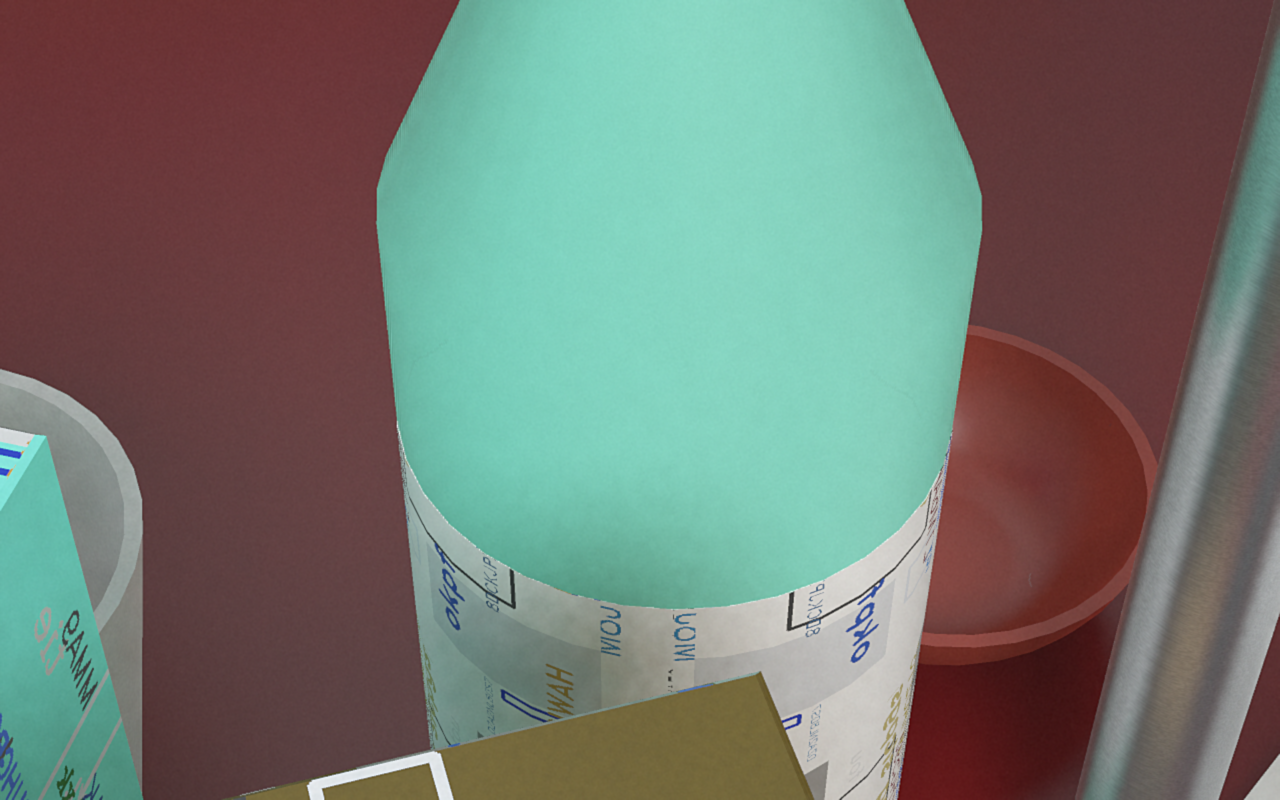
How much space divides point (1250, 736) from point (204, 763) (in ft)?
0.683

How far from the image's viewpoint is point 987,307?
542mm

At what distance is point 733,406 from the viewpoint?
0.854 feet

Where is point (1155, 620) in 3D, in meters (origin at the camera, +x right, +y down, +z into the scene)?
(0.072, 0.031, 0.319)

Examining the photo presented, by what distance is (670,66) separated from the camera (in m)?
0.245

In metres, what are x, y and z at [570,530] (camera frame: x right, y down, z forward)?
(-0.009, 0.016, 0.279)

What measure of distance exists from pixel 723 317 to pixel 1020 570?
239 millimetres

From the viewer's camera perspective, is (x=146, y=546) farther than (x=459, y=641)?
Yes

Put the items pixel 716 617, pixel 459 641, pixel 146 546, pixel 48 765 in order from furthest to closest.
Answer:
pixel 146 546
pixel 459 641
pixel 716 617
pixel 48 765

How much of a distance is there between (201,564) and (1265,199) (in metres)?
0.283

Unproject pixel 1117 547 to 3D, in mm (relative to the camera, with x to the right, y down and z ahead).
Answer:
(97, 30, 465)

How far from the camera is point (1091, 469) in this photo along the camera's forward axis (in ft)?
1.584

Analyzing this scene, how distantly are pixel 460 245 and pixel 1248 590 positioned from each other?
0.120 m

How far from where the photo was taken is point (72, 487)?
40.9cm

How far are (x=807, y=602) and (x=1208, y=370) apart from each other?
0.058 meters

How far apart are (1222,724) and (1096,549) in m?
0.142

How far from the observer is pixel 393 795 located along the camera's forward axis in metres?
0.179

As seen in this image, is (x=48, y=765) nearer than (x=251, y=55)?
Yes

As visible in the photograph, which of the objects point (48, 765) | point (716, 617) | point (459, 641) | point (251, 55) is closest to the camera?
point (48, 765)

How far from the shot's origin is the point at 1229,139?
1.922ft

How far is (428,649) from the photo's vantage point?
13.01 inches

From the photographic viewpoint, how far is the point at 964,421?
1.639 feet
